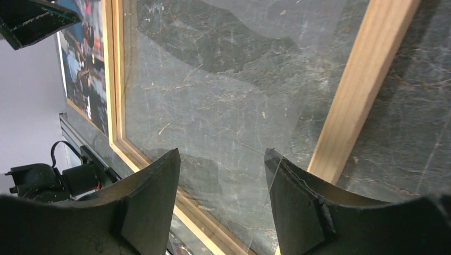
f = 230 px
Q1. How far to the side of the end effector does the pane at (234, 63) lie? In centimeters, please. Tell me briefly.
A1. Roughly 1.0 cm to the right for the pane at (234, 63).

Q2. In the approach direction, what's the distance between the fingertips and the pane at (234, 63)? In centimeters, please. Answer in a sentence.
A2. I'd say 8.5 cm.

